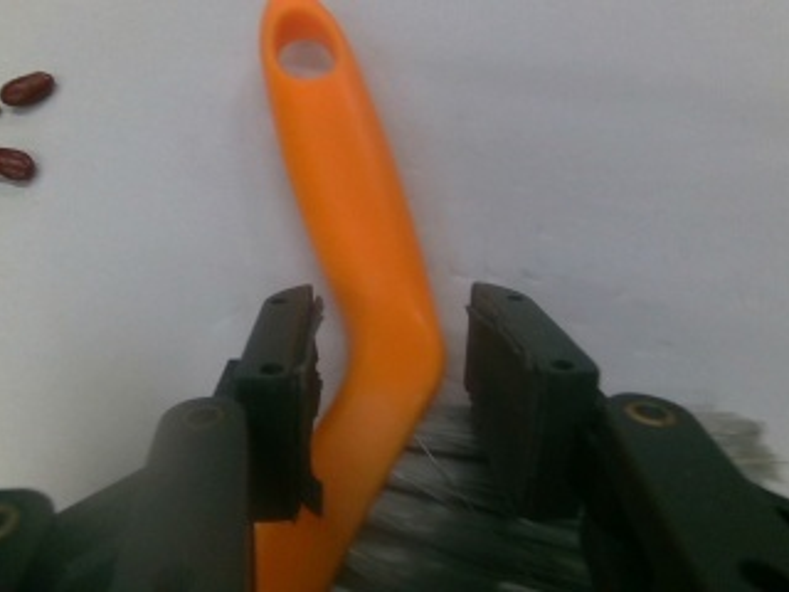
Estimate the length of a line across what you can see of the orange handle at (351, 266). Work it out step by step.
Actual size ≈ 9.4 cm
Edges: (349, 544), (353, 61)
Size in pixels = √((353 − 349)² + (544 − 61)²) = 483 px
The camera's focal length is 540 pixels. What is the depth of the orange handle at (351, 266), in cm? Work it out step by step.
Depth = focal length × actual size ÷ size in pixels = 540 × 9.4 ÷ 483 = 10.5 cm
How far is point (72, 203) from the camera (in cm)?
14.0
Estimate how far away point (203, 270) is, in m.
0.130
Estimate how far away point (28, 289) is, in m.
0.132
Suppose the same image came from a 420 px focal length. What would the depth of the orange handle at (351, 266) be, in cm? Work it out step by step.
Depth = focal length × actual size ÷ size in pixels = 420 × 9.4 ÷ 483 = 8.2 cm
